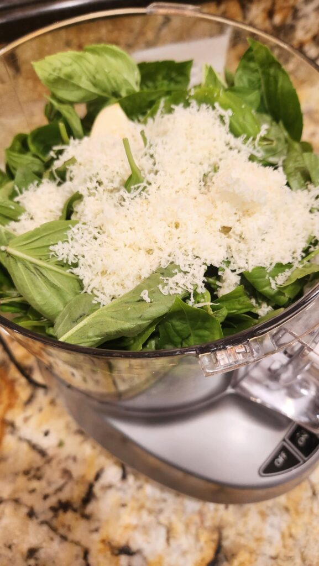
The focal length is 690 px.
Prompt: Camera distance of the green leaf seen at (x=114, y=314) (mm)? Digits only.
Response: 380

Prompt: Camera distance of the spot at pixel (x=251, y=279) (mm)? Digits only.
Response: 400

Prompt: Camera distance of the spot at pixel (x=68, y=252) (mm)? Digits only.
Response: 405

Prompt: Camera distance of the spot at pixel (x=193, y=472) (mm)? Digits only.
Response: 414

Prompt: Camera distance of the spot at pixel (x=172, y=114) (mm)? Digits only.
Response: 449

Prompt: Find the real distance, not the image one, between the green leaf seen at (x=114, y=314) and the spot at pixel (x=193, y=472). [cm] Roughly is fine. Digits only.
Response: 11

